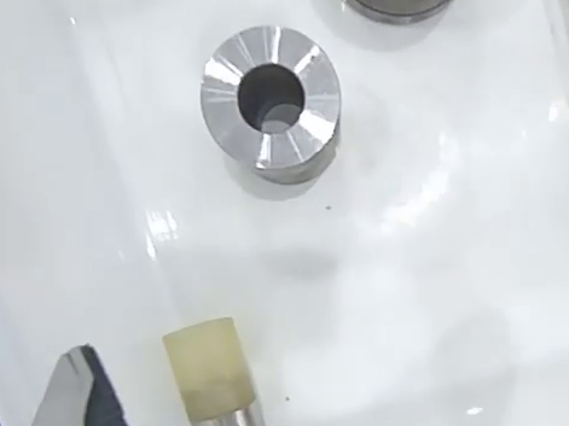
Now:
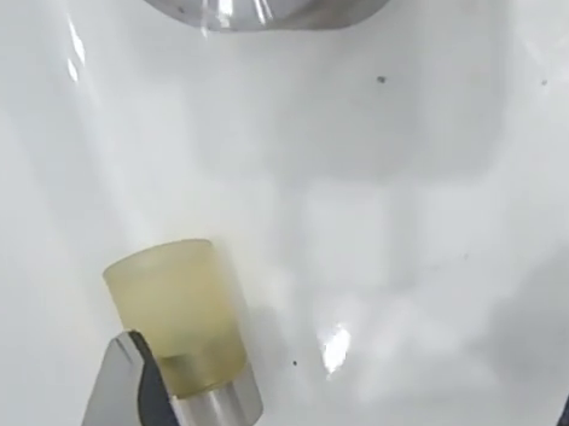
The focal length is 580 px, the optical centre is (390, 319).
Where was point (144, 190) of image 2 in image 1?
[179, 290]
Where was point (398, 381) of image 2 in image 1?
[357, 402]
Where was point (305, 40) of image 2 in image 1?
[285, 188]
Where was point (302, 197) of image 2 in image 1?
[284, 282]
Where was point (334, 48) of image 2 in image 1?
[299, 194]
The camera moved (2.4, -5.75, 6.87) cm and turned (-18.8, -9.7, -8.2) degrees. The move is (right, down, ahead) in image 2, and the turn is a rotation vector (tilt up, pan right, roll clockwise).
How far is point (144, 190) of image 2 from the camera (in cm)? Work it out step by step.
Match in image 1: (179, 290)
Lens distortion: small
Without the rotation = (179, 290) rotated by (18.8, 9.7, 8.2) degrees = (293, 70)
Parallax in x = 293 - 144 = 149 px
Pixels from centre = 293 - 390 = -97 px
Depth = (focal length * move right - pixels from centre * move ahead) / parallax = (580 * 2.4 - (-97) * 6.87) / 149 = (1392 - (-666.39)) / 149 = 2058.39 / 149 = 13.8 cm
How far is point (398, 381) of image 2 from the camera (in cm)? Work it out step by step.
Match in image 1: (357, 402)
Lens distortion: small
Without the rotation = (357, 402) rotated by (18.8, 9.7, 8.2) degrees = (458, 212)
Parallax in y = 212 - 381 = -169 px
Pixels from centre = 212 - 319 = -107 px
Depth = (focal length * move down - pixels from centre * move ahead) / parallax = (580 * (-5.75) - (-107) * 6.87) / (-169) = (-3335 - (-735.09)) / (-169) = -2599.91 / (-169) = 15.4 cm
